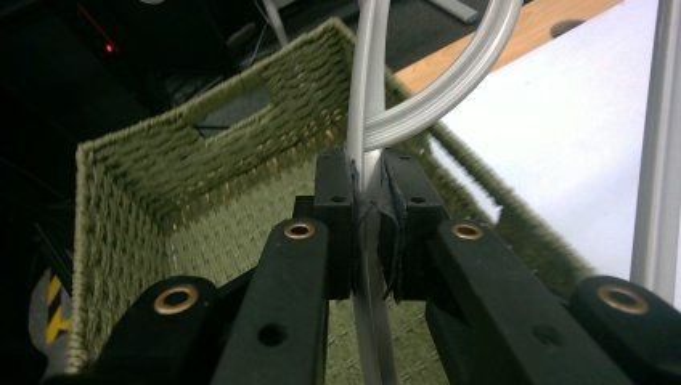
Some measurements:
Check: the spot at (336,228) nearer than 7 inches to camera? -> yes
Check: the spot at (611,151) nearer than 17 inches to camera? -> yes
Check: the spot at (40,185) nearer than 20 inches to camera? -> no
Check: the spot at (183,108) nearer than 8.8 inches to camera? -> no
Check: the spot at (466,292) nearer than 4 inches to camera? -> yes
